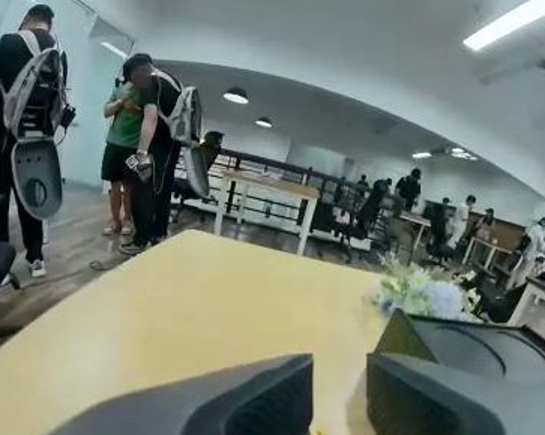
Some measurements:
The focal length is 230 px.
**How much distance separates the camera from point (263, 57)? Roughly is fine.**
2.8m

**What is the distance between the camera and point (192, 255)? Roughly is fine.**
0.4m

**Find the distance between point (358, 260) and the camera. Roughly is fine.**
2.6m

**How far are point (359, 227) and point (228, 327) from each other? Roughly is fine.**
2.6m

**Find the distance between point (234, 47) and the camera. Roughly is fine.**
2.9m

